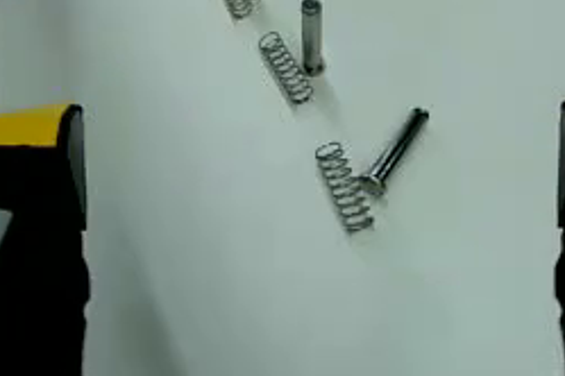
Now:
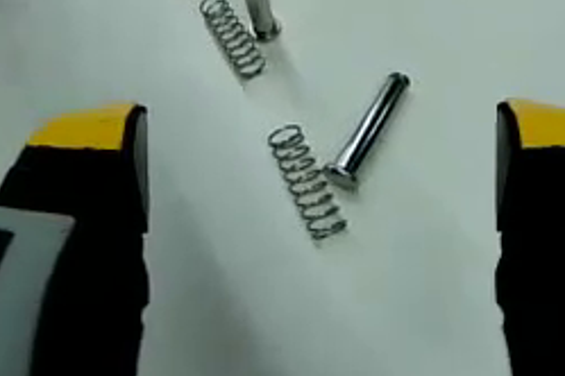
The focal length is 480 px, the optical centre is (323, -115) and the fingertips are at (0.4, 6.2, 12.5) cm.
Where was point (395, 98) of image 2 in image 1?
[417, 127]
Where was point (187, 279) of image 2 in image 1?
[242, 270]
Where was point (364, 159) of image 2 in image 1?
[391, 172]
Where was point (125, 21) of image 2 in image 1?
[189, 48]
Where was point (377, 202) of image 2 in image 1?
[400, 207]
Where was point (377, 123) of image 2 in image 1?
[402, 145]
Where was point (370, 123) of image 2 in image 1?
[397, 144]
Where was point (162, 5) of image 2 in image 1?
[221, 38]
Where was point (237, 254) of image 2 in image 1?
[285, 249]
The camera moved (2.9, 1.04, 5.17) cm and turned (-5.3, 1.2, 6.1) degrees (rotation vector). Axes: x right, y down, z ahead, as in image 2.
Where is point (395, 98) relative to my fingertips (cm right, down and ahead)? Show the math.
Match in image 1: (417, 127)
Lens distortion: too large to triangulate
Depth by eye ≈ 19.8 cm
Right of the camera ≈ 3.2 cm
Down from the camera ≈ 9.5 cm
Offset = (right, down, depth) − fingertips = (3.2, 9.5, 19.8) − (0.4, 6.2, 12.5) = (2.8, 3.3, 7.3) cm
Would closing now pinch that exact spot? no
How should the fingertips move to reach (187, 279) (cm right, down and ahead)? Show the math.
Match in image 1: (242, 270)
Lens distortion: too large to triangulate
Depth by eye ≈ 13.6 cm
Right of the camera ≈ -5.4 cm
Down from the camera ≈ 15.7 cm
Offset = (right, down, depth) − fingertips = (-5.4, 15.7, 13.6) − (0.4, 6.2, 12.5) = (-5.8, 9.5, 1.1) cm
Would closing now pinch that exact spot? no
